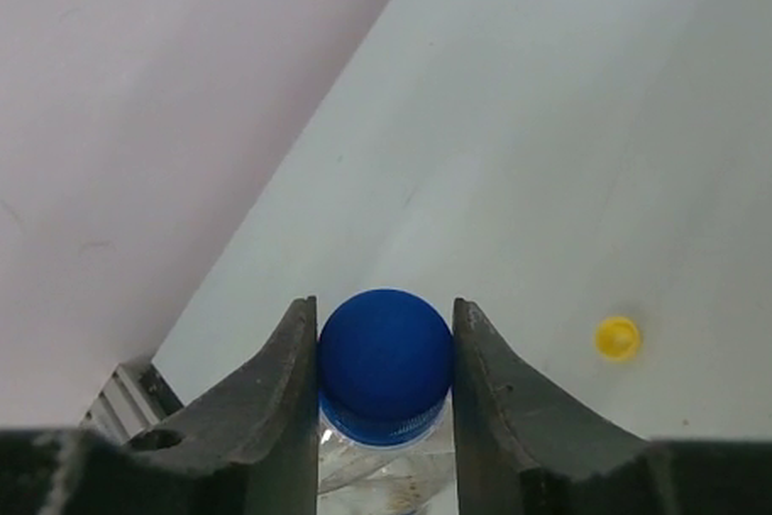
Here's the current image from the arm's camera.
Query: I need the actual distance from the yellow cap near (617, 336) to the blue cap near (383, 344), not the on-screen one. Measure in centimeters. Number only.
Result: 36.1
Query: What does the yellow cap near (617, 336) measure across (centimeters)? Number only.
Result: 3.0
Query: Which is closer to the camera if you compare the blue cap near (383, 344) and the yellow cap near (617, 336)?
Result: blue cap
